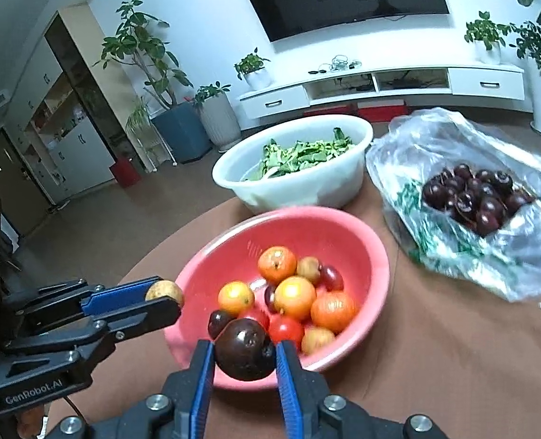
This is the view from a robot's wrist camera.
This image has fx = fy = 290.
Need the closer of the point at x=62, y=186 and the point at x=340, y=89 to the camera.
Of the point at x=62, y=186 and the point at x=340, y=89, the lower depth value goes to the point at x=340, y=89.
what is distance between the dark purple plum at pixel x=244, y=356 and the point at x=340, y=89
The distance from the dark purple plum at pixel x=244, y=356 to the point at x=340, y=89 is 2.39 metres.
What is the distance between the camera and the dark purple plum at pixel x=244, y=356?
Seen from the camera, the dark purple plum at pixel x=244, y=356 lies at a depth of 0.11 metres.
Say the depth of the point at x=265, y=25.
The distance from the camera to the point at x=265, y=25 is 2.03 metres.
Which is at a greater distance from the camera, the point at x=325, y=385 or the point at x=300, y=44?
Comparing the point at x=300, y=44 and the point at x=325, y=385, the more distant object is the point at x=300, y=44.
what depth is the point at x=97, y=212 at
The camera is separated from the point at x=97, y=212 by 2.59 metres.
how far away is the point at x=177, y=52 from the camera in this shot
The point at x=177, y=52 sits 2.38 metres from the camera.
